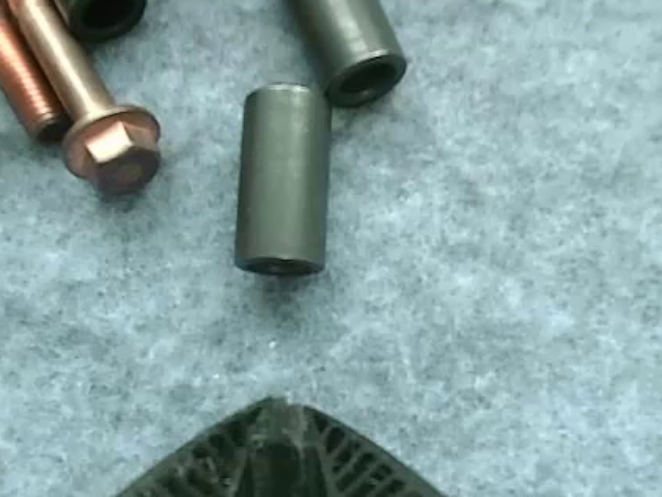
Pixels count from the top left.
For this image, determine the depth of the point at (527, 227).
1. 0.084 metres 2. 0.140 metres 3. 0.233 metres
2

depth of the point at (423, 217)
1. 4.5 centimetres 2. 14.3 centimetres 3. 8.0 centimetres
2

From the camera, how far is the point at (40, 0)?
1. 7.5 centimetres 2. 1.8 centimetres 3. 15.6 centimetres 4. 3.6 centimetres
3

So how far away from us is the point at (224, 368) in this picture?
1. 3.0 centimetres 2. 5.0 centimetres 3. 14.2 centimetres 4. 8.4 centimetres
3

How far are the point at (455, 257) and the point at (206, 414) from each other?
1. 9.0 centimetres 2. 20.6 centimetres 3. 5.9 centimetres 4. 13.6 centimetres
3

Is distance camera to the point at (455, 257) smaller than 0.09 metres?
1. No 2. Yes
1

